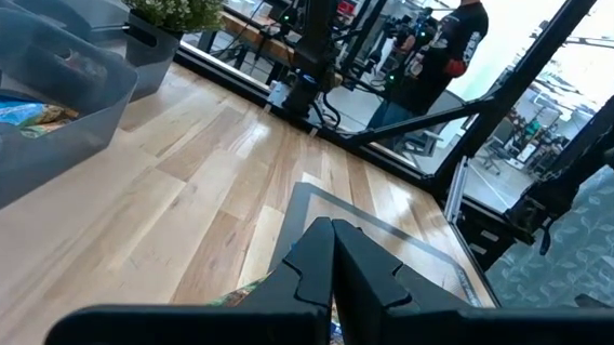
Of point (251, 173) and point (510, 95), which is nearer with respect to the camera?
point (251, 173)

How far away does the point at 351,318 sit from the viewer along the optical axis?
0.078m

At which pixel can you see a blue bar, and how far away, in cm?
(4,113), 33.0 cm

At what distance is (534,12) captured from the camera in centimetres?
320.1

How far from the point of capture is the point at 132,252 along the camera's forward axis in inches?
11.00

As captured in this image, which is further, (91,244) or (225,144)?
(225,144)

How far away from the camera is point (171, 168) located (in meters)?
0.407

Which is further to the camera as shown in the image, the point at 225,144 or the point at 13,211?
the point at 225,144

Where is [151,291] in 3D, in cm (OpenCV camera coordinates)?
(-11.6, 8.9, 25.8)

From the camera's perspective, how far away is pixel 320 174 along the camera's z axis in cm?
60.7

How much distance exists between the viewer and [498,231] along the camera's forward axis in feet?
2.997

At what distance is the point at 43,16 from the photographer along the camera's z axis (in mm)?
466

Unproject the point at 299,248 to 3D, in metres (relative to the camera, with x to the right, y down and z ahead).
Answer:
(-0.002, 0.018, 0.081)

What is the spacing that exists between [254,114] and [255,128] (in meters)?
0.079

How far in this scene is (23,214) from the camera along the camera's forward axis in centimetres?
26.0

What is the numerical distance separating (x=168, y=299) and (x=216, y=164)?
23.1cm

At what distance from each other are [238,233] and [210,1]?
0.420 meters

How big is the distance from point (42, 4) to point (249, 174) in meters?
0.356
